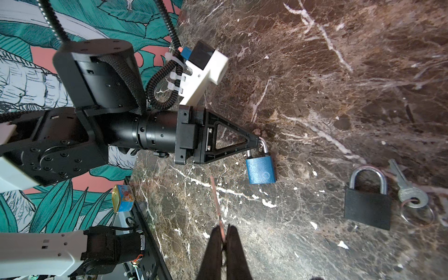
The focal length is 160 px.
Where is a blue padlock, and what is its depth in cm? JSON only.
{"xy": [260, 166], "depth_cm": 21.8}
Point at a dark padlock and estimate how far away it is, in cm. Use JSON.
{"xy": [367, 206], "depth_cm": 14.3}
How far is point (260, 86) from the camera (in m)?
0.263
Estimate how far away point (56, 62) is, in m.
0.138
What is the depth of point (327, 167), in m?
0.179
